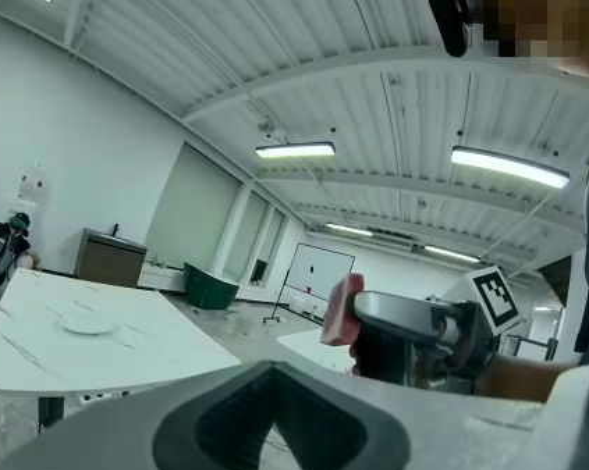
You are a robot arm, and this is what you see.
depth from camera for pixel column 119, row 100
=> 2.09 m
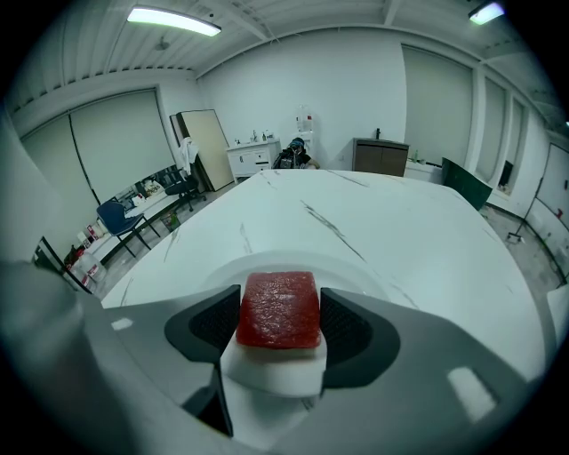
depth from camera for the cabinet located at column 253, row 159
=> 2.52 m
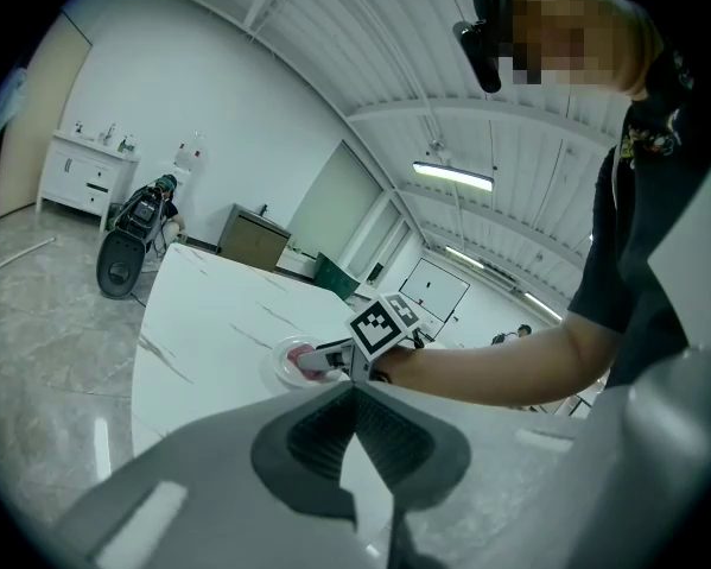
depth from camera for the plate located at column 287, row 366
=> 0.28 m
